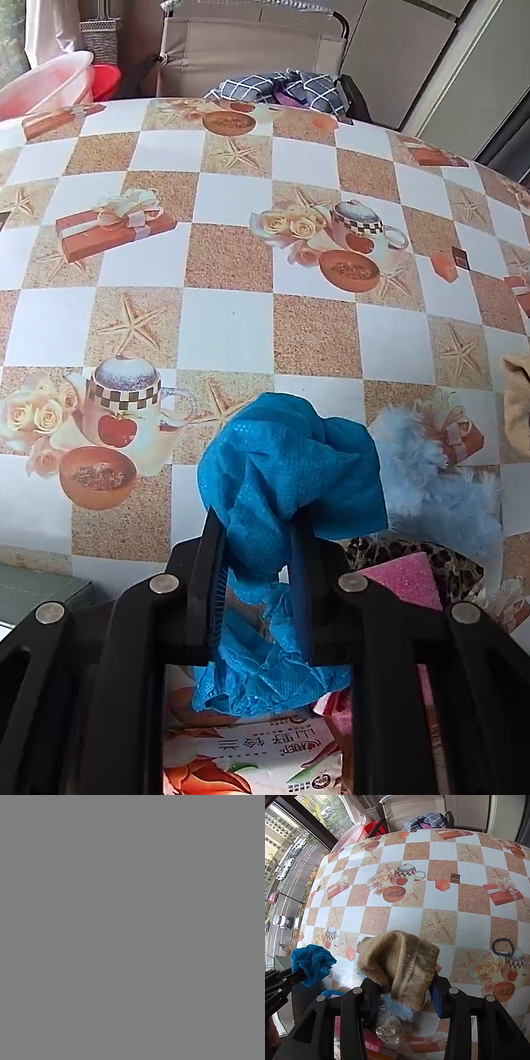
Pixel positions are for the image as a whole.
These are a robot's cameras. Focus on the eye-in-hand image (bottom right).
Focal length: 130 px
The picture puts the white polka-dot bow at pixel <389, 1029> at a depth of 5.8 inches.
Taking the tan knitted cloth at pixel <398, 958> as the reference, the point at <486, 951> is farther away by 3.4 inches.
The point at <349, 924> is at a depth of 11.3 inches.
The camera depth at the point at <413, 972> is 3.3 inches.
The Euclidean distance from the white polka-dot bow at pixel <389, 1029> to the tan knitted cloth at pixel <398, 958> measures 5.8 inches.
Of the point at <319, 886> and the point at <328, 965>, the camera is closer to the point at <328, 965>.
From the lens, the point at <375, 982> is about 3.3 inches away.
